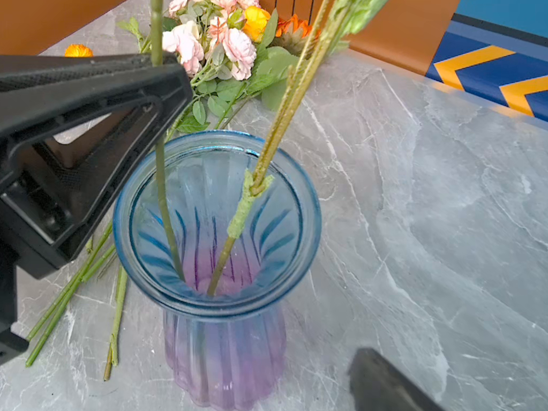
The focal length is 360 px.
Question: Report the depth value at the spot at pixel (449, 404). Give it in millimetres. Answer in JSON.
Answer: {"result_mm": 365}

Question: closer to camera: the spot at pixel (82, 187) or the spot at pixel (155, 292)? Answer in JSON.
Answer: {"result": "spot at pixel (82, 187)"}

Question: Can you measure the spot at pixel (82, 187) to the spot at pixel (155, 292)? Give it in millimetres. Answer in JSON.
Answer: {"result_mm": 56}

